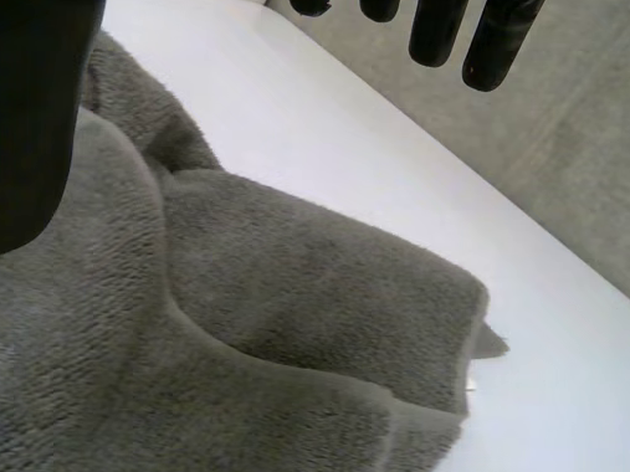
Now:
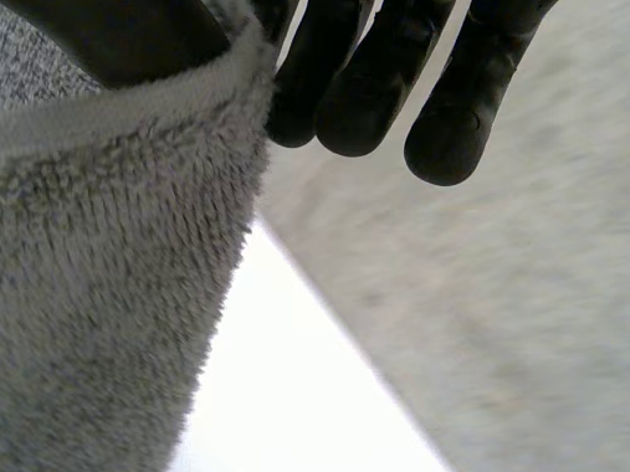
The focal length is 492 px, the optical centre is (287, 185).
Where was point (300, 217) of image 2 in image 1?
[551, 172]
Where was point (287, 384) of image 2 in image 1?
[622, 376]
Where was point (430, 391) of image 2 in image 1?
out of view
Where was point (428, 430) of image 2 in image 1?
out of view
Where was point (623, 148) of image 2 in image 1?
out of view
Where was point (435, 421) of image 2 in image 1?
out of view
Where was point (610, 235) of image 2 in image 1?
out of view
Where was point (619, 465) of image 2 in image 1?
out of view
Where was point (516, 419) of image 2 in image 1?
out of view
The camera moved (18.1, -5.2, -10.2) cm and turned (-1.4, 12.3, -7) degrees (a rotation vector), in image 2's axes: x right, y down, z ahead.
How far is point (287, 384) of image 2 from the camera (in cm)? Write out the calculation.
In image 1: (622, 376)
Lens distortion: small
Corrected for the turn = (622, 376) rotated by (1.4, -12.3, 7) degrees = (462, 372)
Shift in x = 462 − 287 = 175 px
Pixels from centre = 462 − 287 = 175 px
Depth = (focal length × move right − pixels from centre × move ahead) ÷ shift = (492 × 18.1 − 175 × (-10.2)) ÷ 175 = (8905.2 − (-1785)) ÷ 175 = 10690.2 ÷ 175 = 61.1 cm
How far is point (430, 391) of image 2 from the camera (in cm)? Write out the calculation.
In image 1: out of view, so can't triangulate
Estimated depth ≈ 68.5 cm
